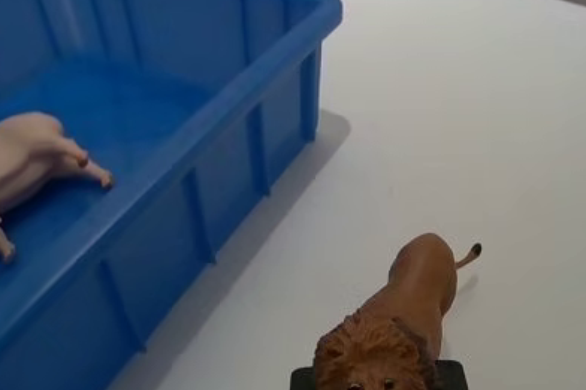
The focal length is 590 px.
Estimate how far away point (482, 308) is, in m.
0.24
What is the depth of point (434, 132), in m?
0.33
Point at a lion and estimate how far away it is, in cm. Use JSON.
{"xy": [401, 338], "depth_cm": 15.5}
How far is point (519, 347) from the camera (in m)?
0.23
